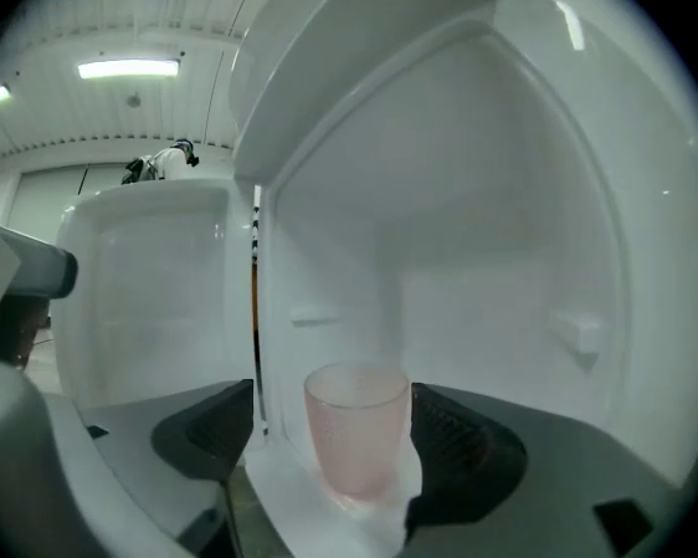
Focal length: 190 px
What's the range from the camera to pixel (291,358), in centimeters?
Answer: Roughly 19.1 cm.
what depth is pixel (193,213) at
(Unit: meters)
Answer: Pixel (193,213) sits about 0.187 m away.
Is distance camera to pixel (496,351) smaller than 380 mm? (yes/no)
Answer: yes
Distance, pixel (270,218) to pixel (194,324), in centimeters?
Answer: The distance is about 15.5 cm.
